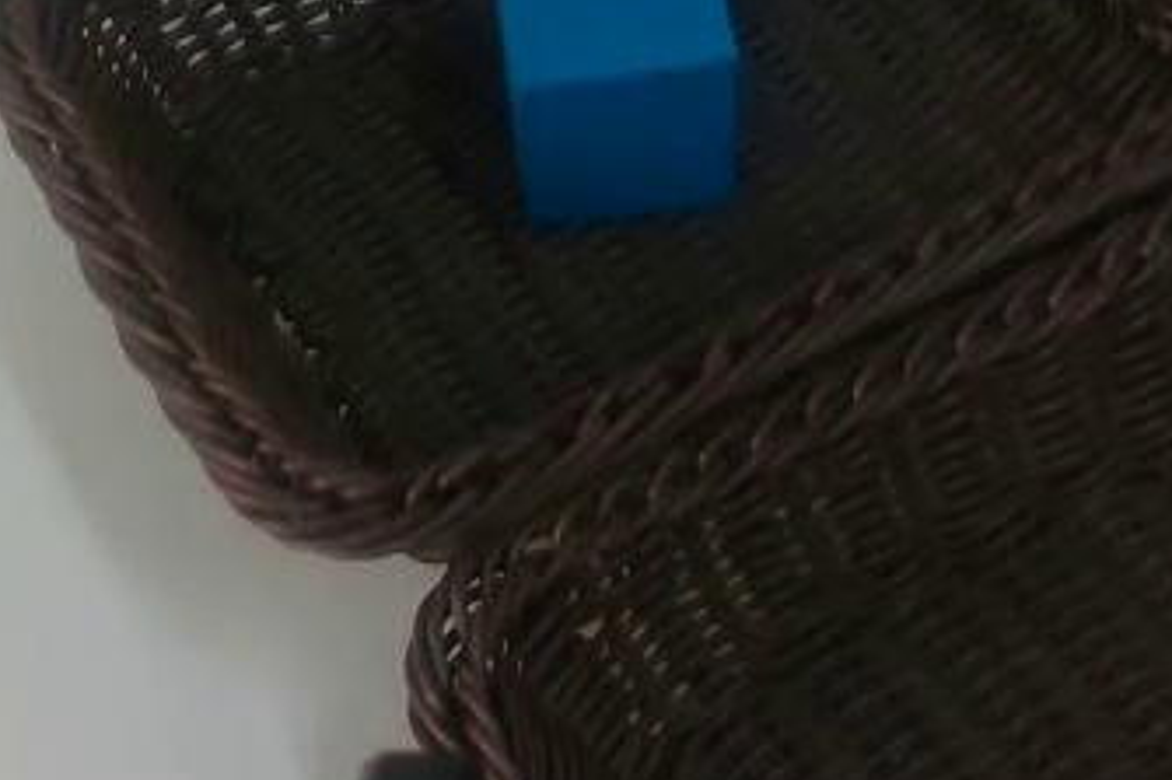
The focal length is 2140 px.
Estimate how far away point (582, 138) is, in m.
0.474
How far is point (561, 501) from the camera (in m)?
0.405
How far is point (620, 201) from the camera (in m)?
0.494
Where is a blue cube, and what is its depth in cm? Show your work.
Pixel: (617, 64)
Opposite edges: (506, 77), (735, 46)
Size in pixels = sqrt((735 - 506)^2 + (77 - 46)^2) = 231 px
Physical size: about 5.0 cm
Distance from the camera = focal length * physical size / size in pixels = 2140 * 5.0 / 231 = 46.3 cm
